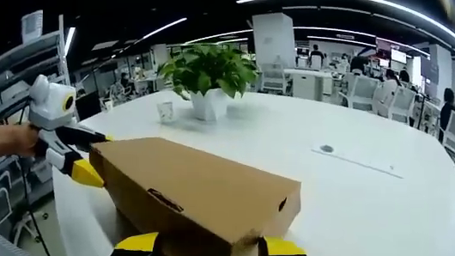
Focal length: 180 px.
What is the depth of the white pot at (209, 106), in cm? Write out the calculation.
Actual size ≈ 14.7 cm
Edge pixels: (193, 108), (228, 102)
Size in pixels = sqrt((228 - 193)^2 + (108 - 102)^2) = 36 px
Distance = focal length * actual size / size in pixels = 180 * 14.7 / 36 = 73.5 cm
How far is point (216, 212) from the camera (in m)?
0.107
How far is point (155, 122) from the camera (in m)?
0.806
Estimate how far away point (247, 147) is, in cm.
48.9
